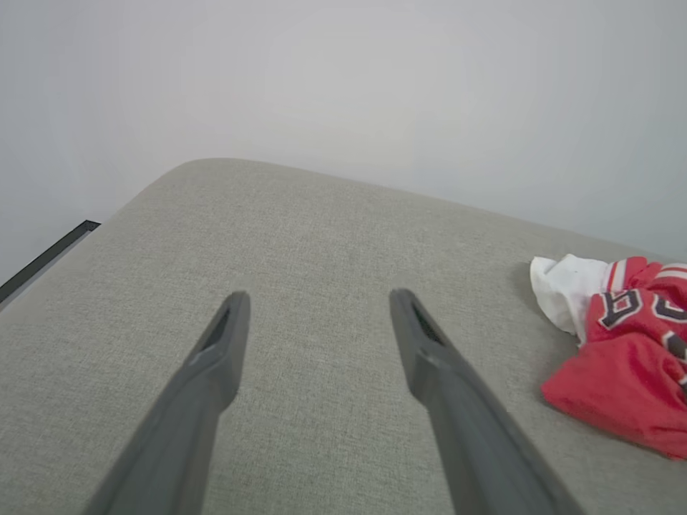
How far away does the point at (x=182, y=431) sit from the point where this was shot?
1: 3.7 cm
2: 6.3 cm
3: 10.7 cm
-> 2
delta depth the point at (x=174, y=257) vs the point at (x=228, y=484)?
1: 11.9 cm
2: 5.9 cm
-> 1
Give me the range from the camera to the point at (x=643, y=59).
1: 50.2 cm
2: 88.9 cm
-> 1
Find the distance between the point at (x=678, y=249) and the camera.
1: 41.7 cm
2: 110.9 cm
3: 68.0 cm
4: 25.6 cm
-> 3
